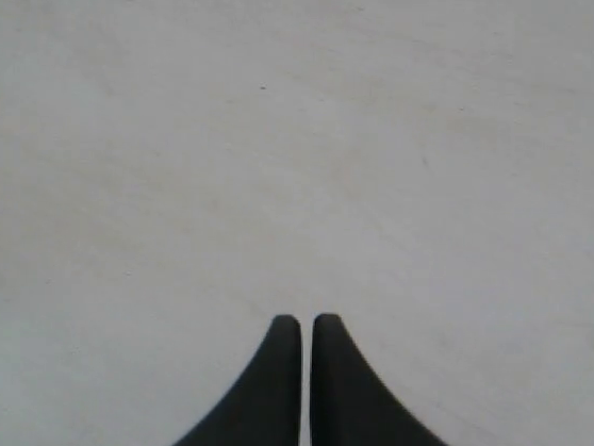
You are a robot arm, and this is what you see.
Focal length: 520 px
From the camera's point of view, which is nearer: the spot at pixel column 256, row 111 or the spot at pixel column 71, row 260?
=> The spot at pixel column 256, row 111 sits closer.
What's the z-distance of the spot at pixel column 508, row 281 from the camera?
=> Roughly 25.7 cm.
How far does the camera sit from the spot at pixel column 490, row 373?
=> About 26.3 cm from the camera.
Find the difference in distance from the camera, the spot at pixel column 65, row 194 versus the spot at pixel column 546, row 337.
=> 8.8 cm.
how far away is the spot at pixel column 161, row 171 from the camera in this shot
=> 31.5 cm or so.
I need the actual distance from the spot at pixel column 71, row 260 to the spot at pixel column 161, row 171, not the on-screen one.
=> That's roughly 8.9 cm.
